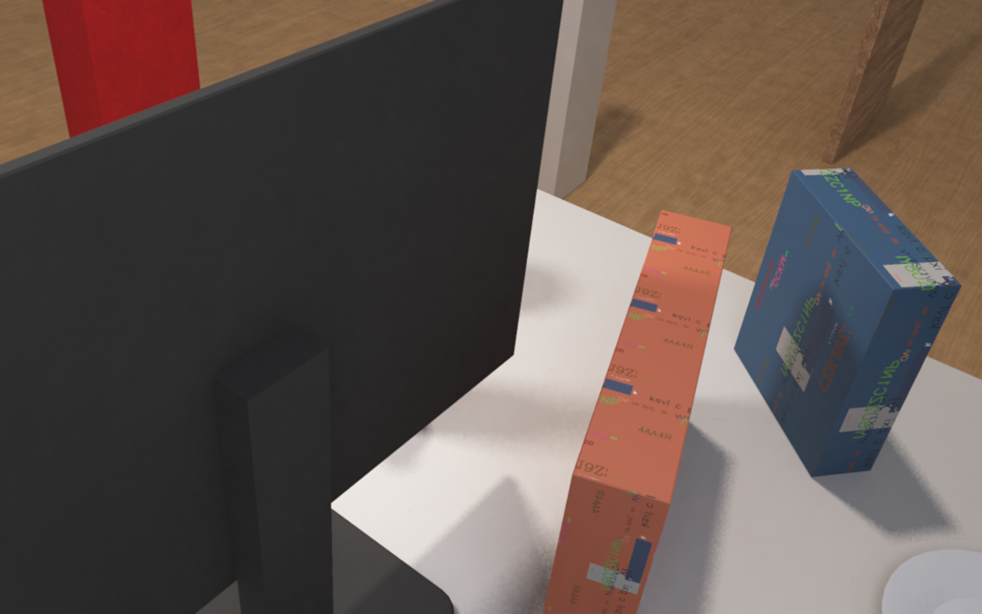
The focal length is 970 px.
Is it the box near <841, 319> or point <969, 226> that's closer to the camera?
the box near <841, 319>
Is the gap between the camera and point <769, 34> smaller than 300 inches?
yep
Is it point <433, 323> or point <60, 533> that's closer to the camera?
point <60, 533>
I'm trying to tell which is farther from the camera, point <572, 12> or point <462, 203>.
point <572, 12>
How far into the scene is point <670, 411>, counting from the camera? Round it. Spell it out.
twenty-four inches
